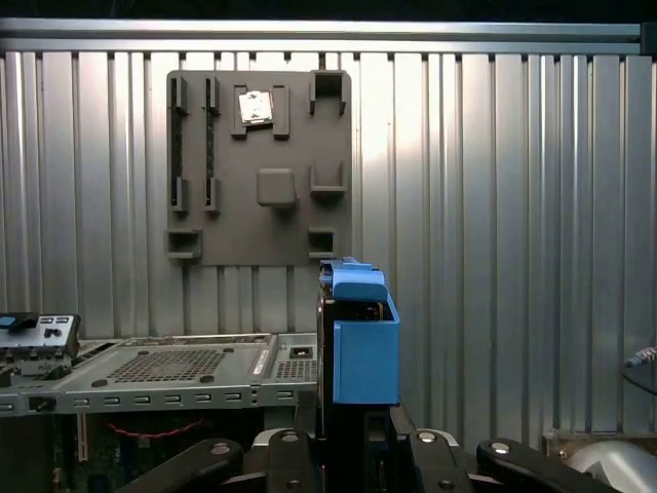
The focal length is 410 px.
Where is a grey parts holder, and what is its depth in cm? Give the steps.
Position in the image: (259, 141)
Edges: (258, 72), (258, 264)
Size in pixels = 264 − 72 = 192 px
Real size ≈ 21.5 cm
Depth = focal length × real size / size in pixels = 410 × 21.5 / 192 = 45.9 cm
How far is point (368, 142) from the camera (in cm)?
47.0
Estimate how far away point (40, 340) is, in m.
0.327
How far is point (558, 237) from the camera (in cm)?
48.2
